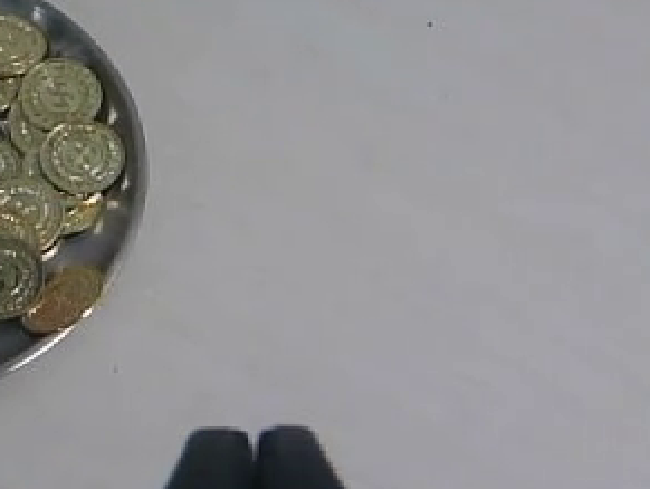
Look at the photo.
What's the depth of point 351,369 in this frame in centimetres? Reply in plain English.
Maybe 42.3cm.
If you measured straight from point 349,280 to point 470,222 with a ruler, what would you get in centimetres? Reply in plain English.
Roughly 6.2cm in a straight line.
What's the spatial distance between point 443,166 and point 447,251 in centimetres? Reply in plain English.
Looks like 4.1cm.
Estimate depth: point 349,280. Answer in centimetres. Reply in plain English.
Roughly 44.0cm from the viewpoint.
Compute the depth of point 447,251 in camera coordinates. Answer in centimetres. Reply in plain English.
Looks like 45.7cm.
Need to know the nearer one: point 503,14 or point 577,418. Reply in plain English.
Looks like point 577,418.
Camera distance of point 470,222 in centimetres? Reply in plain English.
I'd estimate 46.5cm.
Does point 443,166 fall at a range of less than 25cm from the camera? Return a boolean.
False
